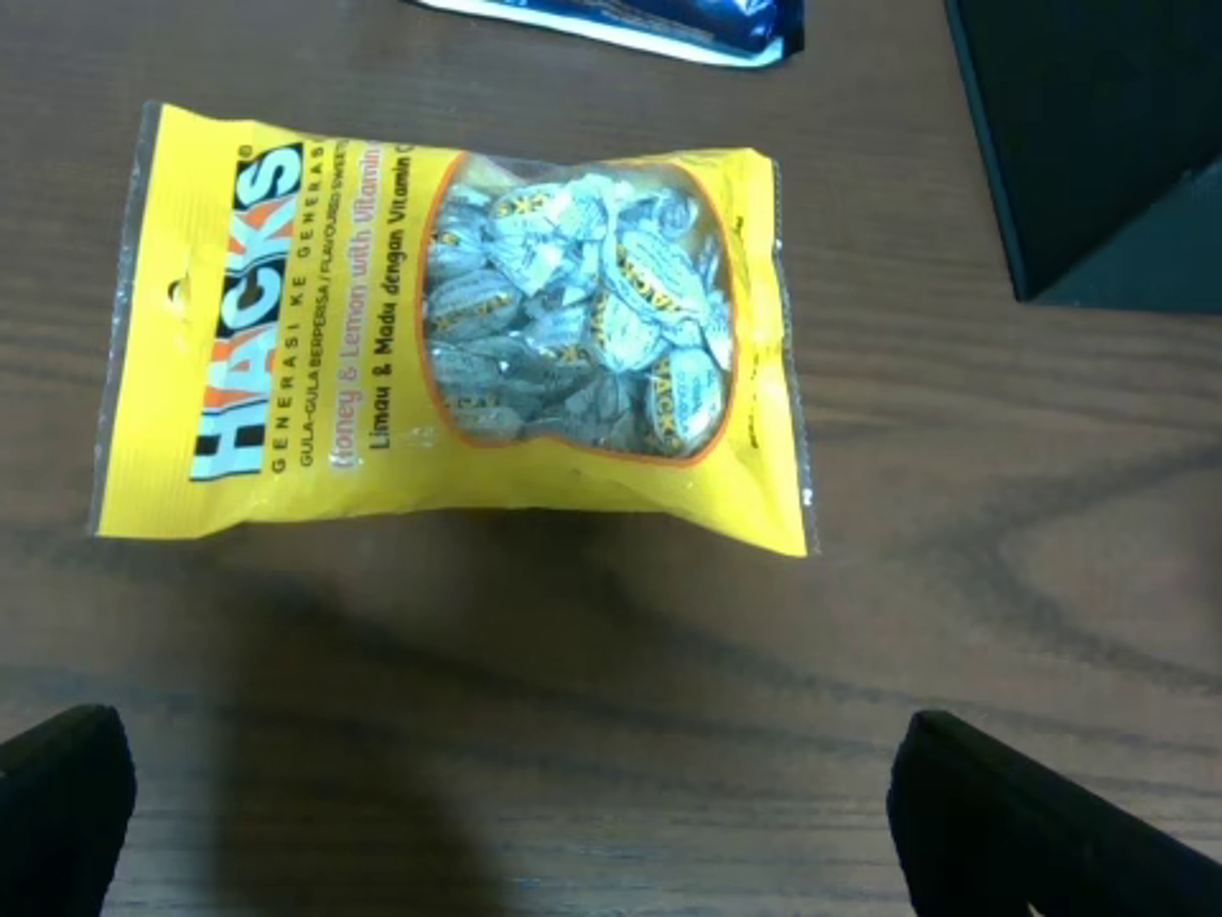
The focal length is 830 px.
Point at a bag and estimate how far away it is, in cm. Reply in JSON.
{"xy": [434, 329], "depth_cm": 18.6}
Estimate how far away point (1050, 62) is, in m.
0.23
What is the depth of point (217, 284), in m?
0.20
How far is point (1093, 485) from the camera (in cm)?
22.6
